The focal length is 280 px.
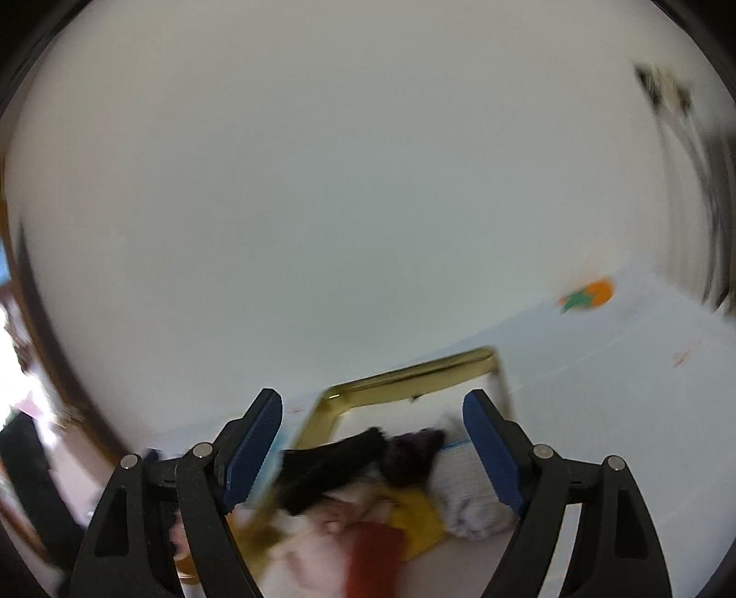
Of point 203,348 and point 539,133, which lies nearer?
point 539,133

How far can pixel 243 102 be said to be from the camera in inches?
12.48

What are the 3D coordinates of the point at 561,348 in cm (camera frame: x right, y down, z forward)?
(23.1, 4.3, 29.0)

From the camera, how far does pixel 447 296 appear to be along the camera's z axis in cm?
44.8

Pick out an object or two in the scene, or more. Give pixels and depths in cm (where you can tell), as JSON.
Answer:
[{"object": "yellow cloth", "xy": [414, 511]}, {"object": "white knit", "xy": [469, 506]}, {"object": "tray", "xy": [414, 373], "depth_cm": 35.2}, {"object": "purple scrunchie", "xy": [414, 453]}]

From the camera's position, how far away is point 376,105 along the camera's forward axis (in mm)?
322

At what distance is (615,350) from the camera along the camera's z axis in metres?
0.233

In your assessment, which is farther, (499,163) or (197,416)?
(197,416)

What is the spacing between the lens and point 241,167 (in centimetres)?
37.1

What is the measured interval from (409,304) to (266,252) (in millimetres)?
249

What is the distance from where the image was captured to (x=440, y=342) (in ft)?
1.558

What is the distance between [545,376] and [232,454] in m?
0.304

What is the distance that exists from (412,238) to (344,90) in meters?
0.248

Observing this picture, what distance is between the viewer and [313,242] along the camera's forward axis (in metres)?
0.425

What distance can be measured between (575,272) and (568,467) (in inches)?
18.64

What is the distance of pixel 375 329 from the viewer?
0.485 m

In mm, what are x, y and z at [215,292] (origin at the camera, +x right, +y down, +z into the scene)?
(-292, -38, 478)

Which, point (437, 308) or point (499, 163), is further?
point (437, 308)
